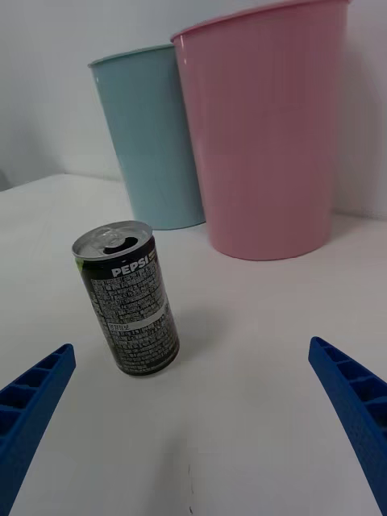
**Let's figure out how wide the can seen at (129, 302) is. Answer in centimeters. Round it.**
~5 centimeters.

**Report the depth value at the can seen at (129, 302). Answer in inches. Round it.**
~8 inches.

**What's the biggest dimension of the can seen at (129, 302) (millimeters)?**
~112 millimeters.

